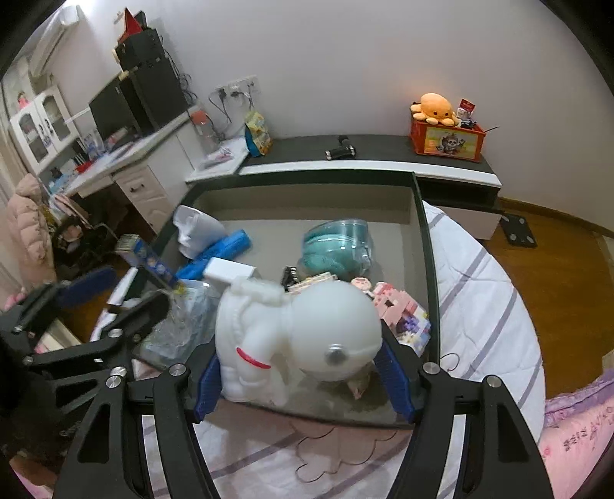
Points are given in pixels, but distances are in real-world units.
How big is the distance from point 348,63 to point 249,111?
0.56 m

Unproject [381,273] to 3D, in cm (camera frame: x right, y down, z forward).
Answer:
(7.5, 1.0, 21.5)

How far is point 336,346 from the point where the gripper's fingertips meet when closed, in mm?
53

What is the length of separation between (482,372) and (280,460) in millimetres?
177

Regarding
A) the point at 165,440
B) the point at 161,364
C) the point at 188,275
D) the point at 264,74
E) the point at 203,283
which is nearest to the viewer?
the point at 165,440

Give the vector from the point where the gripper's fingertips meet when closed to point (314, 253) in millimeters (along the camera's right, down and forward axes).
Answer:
(9, -45, 67)

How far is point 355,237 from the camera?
0.18 metres

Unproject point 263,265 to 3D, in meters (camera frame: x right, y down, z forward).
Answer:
(-0.040, 0.002, 0.246)

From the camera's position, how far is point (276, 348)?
8.1 cm

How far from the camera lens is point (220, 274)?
0.650 feet

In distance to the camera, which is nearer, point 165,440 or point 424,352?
point 165,440

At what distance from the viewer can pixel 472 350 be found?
151mm

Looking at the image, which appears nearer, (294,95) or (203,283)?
(203,283)

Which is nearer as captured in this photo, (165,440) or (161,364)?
(165,440)

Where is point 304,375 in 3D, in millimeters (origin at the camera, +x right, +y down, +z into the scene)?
(2, 89, 173)

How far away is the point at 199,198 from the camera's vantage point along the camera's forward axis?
295 mm

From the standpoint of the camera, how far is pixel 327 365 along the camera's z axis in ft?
0.26

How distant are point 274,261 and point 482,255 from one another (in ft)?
0.75

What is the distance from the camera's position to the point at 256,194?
28.2cm

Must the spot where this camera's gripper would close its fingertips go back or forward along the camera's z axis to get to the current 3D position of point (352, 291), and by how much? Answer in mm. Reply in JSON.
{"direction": "back", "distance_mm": 39}

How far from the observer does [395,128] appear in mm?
977

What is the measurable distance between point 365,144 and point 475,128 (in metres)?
0.54

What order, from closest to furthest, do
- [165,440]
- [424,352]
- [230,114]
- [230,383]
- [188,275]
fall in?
[165,440] → [230,383] → [424,352] → [188,275] → [230,114]

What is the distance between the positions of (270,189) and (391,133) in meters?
1.04

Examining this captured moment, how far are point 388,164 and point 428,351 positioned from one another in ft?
2.90

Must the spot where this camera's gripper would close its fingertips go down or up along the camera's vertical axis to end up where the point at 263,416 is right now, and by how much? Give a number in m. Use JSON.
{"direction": "down", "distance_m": 0.086}

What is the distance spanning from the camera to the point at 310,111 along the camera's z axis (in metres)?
1.01
